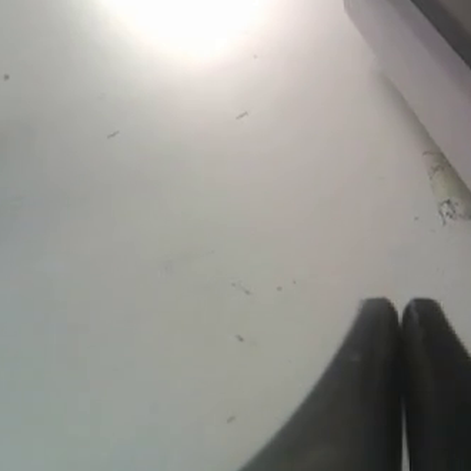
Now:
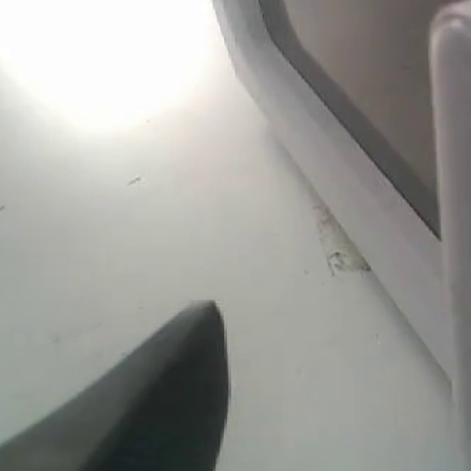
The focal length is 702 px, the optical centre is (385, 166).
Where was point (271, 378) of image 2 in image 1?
hidden
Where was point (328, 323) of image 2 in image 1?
[441, 272]
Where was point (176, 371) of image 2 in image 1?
on the gripper
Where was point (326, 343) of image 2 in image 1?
[438, 292]
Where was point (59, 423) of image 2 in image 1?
on the gripper
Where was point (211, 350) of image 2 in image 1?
on the gripper
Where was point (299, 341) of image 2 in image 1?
[410, 288]
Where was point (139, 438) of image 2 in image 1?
on the gripper
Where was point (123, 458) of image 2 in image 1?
on the gripper
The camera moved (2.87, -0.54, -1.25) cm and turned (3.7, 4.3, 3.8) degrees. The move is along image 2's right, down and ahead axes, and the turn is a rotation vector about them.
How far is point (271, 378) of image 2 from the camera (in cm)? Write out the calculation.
Same point in image 1: hidden, so can't triangulate
Estimated depth ~ 28.6 cm
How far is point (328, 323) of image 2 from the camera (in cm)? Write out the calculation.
Same point in image 1: (441, 272)
Lens distortion: small
Corrected for the turn = (441, 272) rotated by (-3.7, -4.3, -3.8) degrees = (397, 316)
Parallax in x = 397 - 328 = 69 px
Pixels from centre = 397 - 385 = 12 px
Depth = (focal length * move right - pixels from centre * move ahead) / parallax = (702 * 2.87 - 12 * (-1.25)) / 69 = (2014.74 - (-15)) / 69 = 2029.74 / 69 = 29.4 cm
